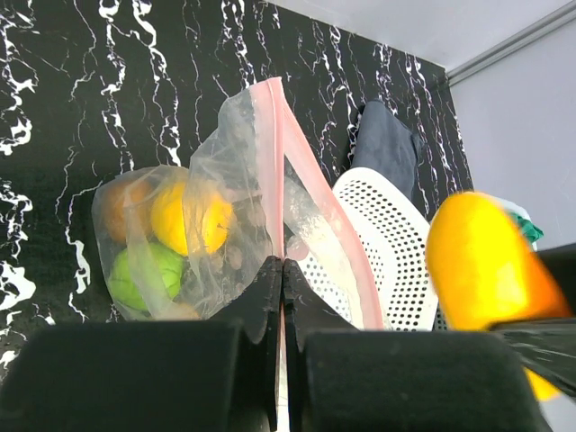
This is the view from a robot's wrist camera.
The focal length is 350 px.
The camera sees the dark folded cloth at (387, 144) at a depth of 63.8 centimeters.
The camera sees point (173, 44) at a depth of 45.8 centimeters.
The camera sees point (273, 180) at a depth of 15.1 centimeters.
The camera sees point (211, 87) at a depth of 47.7 centimeters.
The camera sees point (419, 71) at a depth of 80.0 centimeters.
